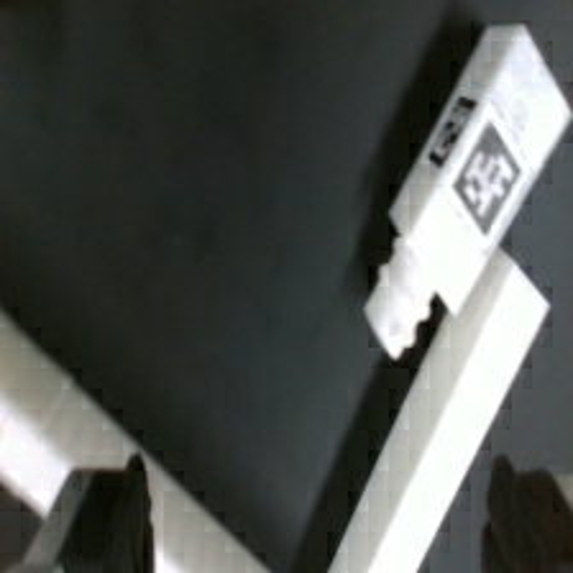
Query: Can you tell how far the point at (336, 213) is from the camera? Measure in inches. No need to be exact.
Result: About 8 inches.
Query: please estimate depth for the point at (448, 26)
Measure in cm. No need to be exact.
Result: About 18 centimeters.
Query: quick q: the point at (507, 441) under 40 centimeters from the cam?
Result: Yes.
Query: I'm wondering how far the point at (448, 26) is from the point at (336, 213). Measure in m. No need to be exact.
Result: About 0.07 meters.
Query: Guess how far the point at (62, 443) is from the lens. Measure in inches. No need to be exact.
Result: About 7 inches.
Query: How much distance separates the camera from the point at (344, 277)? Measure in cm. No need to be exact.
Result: About 20 centimeters.
